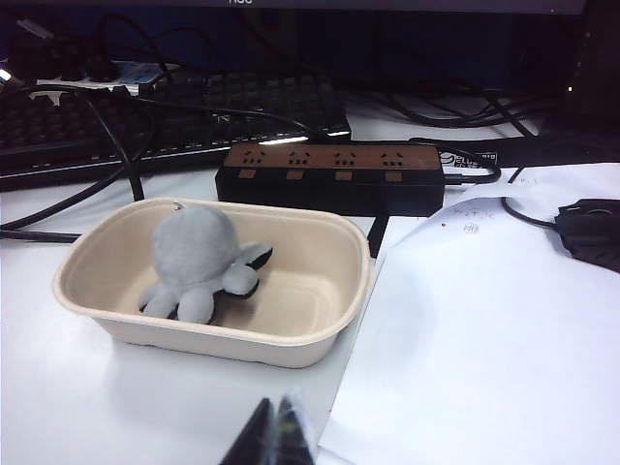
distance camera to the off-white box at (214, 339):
24.1cm
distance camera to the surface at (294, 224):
30.6cm
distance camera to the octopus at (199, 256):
24.7cm
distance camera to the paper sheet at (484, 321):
28.6cm
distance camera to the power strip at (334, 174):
37.5cm
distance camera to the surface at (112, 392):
25.2cm
